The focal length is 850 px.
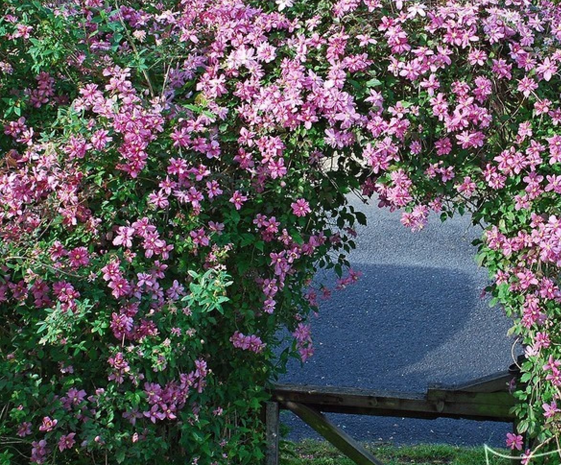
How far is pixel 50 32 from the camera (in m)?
3.00

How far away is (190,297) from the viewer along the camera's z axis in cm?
262

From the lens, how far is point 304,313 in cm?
328

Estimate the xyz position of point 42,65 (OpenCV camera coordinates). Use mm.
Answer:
(-847, -595, 3076)

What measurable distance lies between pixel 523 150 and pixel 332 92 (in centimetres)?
69

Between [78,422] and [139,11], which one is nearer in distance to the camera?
[78,422]

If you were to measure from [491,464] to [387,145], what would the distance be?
2.38 m

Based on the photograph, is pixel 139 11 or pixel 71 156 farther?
pixel 139 11

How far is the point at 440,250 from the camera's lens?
342 inches

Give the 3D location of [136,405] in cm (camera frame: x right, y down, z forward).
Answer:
(-44, 53, 264)

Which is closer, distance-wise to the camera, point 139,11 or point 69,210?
point 69,210

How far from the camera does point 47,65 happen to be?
120 inches

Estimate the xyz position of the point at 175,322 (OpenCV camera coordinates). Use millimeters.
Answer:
(-329, 281, 2697)

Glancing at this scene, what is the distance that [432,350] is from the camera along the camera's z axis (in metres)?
6.70

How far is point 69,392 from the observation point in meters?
2.64

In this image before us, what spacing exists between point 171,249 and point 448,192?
98 centimetres

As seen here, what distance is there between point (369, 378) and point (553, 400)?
3.39 m

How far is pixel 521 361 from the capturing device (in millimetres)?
3761

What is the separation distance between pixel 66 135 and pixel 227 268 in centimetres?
70

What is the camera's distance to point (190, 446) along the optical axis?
2.86m

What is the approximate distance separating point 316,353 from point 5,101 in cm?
405
